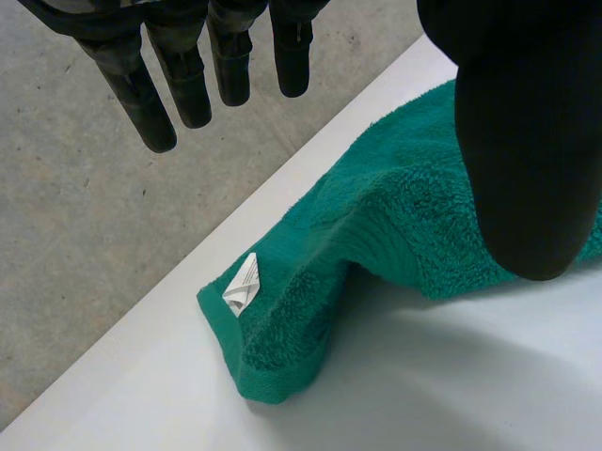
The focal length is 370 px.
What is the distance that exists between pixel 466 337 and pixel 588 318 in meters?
0.040

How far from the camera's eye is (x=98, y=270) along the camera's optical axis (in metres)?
0.460

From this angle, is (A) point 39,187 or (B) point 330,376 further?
(A) point 39,187

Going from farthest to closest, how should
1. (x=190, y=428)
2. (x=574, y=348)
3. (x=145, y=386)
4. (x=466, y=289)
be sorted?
(x=145, y=386) → (x=190, y=428) → (x=466, y=289) → (x=574, y=348)

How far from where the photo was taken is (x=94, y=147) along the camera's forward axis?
0.447 meters

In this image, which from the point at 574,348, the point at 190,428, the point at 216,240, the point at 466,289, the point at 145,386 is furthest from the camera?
the point at 216,240

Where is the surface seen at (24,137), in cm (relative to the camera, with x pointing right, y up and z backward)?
(-31.3, 10.3, -41.3)

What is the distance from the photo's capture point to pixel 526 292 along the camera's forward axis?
0.468ft

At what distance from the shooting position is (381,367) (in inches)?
6.19

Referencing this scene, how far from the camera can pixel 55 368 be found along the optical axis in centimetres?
44.5

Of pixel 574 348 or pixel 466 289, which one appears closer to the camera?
pixel 574 348

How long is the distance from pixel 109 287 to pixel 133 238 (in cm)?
6.8

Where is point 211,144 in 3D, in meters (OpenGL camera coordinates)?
(-0.127, 0.118, -0.517)

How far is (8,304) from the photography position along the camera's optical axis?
1.373ft

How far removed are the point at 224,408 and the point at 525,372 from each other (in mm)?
150

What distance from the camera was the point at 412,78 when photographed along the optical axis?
482mm

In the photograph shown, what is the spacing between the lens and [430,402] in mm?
133

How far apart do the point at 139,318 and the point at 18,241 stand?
0.537 ft

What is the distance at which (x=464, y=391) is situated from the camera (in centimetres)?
12.8

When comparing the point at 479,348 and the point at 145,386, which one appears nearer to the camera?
the point at 479,348

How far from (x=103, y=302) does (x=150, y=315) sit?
0.106 metres

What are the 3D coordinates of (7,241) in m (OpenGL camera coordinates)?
(-0.332, -0.014, -0.413)

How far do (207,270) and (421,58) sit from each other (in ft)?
1.393
